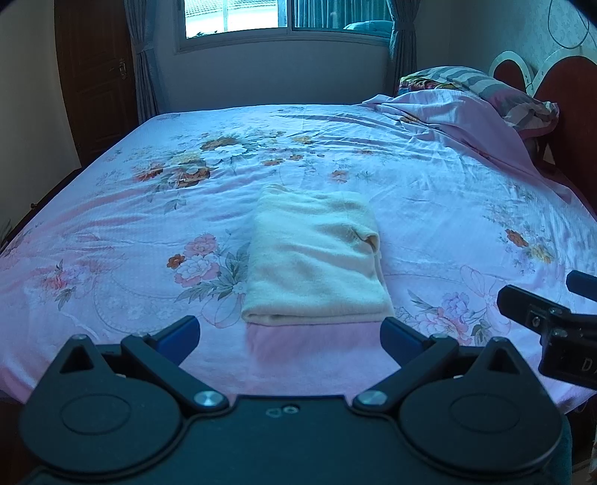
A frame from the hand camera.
Need depth of the pink floral bedsheet at (429, 179) from the camera. Answer in a sentence.
Answer: Measured from the camera, the pink floral bedsheet at (429, 179) is 0.622 meters away.
Q: distance between the folded cream garment at (313, 261) and the pink floral bedsheet at (429, 179)? Answer in a sentence.
Answer: In the real scene, the folded cream garment at (313, 261) and the pink floral bedsheet at (429, 179) are separated by 0.452 meters, point to point.
The spot at (126, 108) or the folded cream garment at (313, 261), which one's closer? Answer in a sentence.
Answer: Weighing the folded cream garment at (313, 261) against the spot at (126, 108) for camera distance, the nearer is the folded cream garment at (313, 261).
Ranking the spot at (145, 74) and the spot at (453, 184) by distance from the camera, which comes out farther? Answer in a sentence.
Answer: In this photo, of the spot at (145, 74) and the spot at (453, 184), the more distant one is the spot at (145, 74).
Estimate the distance from the camera to the spot at (103, 325). Answer in a sentence.
Answer: The spot at (103, 325) is at a depth of 0.318 meters.
Next: depth of the spot at (73, 109) minus depth of the spot at (133, 156). Answer in a sentence.
Answer: The extra depth of the spot at (73, 109) over the spot at (133, 156) is 0.935 meters.
